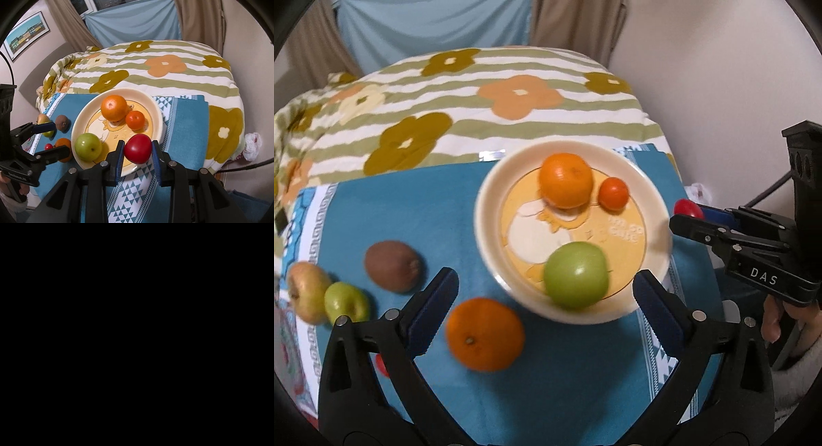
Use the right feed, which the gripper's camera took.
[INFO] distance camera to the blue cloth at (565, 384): 143 millimeters
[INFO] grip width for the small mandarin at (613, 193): 35 millimeters
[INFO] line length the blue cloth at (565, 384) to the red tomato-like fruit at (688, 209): 192 millimeters
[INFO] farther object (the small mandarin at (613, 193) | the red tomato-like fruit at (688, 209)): the small mandarin
